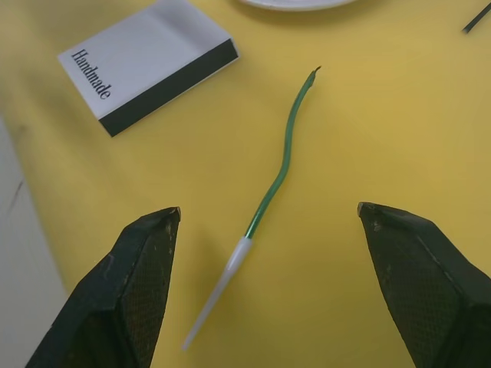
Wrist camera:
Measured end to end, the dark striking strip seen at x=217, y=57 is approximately 0.081 m.
